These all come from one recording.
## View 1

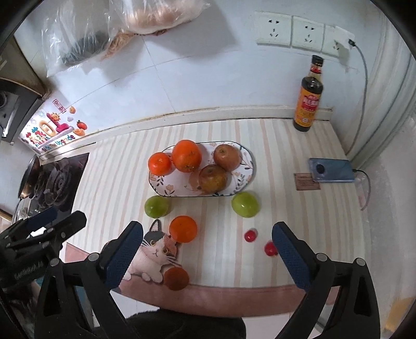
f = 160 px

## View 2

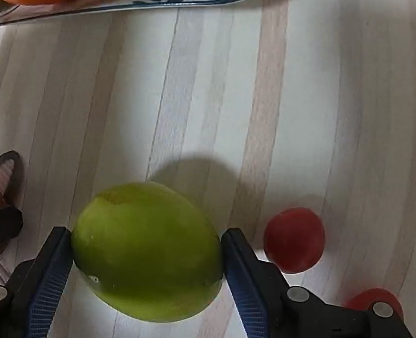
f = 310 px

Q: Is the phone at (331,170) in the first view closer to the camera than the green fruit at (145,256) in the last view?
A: No.
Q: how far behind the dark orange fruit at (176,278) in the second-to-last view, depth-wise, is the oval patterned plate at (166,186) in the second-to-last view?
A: Around 14.1 centimetres.
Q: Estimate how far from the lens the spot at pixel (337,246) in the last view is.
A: Around 12.9 centimetres.
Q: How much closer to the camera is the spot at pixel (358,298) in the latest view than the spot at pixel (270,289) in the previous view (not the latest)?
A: 15.4 centimetres.
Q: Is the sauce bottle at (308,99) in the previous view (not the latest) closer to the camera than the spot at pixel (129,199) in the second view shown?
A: No.
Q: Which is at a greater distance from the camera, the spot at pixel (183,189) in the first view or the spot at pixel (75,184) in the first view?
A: The spot at pixel (75,184) in the first view.
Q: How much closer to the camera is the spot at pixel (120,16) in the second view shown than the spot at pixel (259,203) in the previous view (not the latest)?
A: 21.0 centimetres.
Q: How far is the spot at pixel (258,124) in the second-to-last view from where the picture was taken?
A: Around 47.0 centimetres.
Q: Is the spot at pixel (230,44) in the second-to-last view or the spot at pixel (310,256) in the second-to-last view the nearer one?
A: The spot at pixel (310,256) in the second-to-last view.
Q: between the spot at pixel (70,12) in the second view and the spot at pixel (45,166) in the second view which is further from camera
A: The spot at pixel (45,166) in the second view.
